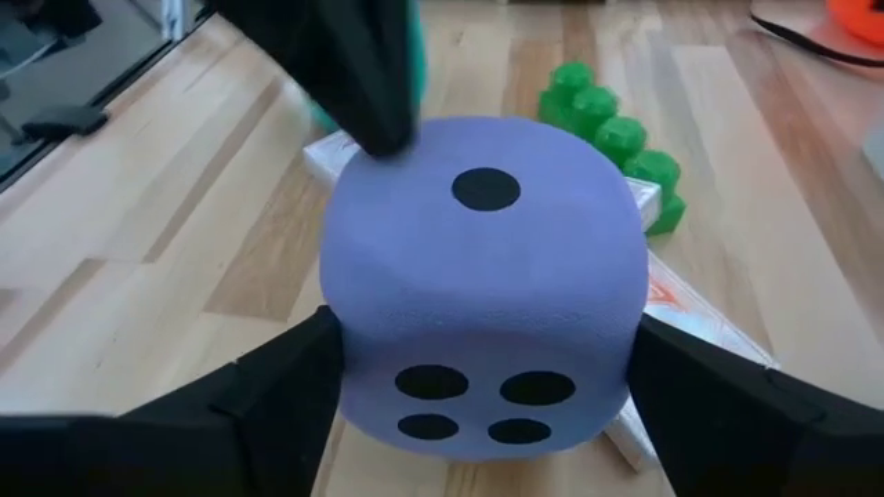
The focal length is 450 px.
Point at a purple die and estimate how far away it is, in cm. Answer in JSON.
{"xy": [484, 257], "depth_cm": 9.2}
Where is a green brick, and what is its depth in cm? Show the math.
Location: (673, 207)
Edges: (658, 233), (680, 198)
Size in the image = sqrt((680 - 658)^2 + (233 - 198)^2) = 41 px
Actual size: about 2.1 cm
Depth = focal length * actual size / size in the image = 450 * 2.1 / 41 = 23.0 cm
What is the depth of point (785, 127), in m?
0.293
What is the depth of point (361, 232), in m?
0.100
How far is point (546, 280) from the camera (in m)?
0.090
